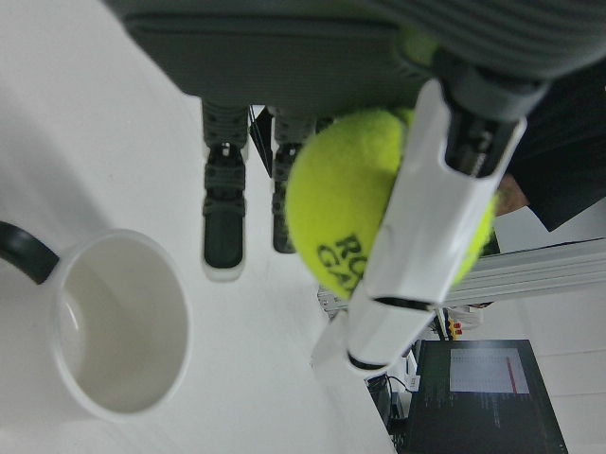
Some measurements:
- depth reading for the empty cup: 27 centimetres
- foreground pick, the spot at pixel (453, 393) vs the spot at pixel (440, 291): The spot at pixel (440, 291)
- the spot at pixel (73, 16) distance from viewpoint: 30 centimetres
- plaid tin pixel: Not visible
